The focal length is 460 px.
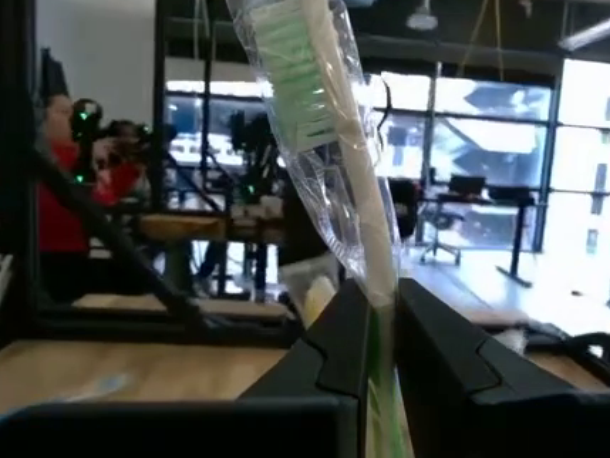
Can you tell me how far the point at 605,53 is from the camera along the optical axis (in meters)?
4.218

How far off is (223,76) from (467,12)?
7.677 ft

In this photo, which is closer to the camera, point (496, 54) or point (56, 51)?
point (56, 51)

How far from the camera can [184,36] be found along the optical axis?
3.673 meters

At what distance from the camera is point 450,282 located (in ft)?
12.002

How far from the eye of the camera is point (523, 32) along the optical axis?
4.216 meters

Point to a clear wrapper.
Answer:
[317,88]

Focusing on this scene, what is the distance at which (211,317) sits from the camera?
0.618 metres

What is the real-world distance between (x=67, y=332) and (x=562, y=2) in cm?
501.8

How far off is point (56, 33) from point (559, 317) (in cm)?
417.8

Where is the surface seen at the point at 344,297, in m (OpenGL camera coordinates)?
(0.008, -0.014, -0.094)

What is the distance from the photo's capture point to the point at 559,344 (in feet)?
1.986

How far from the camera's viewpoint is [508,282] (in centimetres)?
376.7

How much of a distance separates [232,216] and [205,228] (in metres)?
0.100

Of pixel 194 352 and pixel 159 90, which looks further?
pixel 159 90

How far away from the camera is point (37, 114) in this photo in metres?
0.574

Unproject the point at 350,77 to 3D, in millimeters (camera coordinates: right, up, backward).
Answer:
(10, 33, -100)

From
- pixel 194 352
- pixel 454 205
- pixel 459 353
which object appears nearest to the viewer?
pixel 459 353
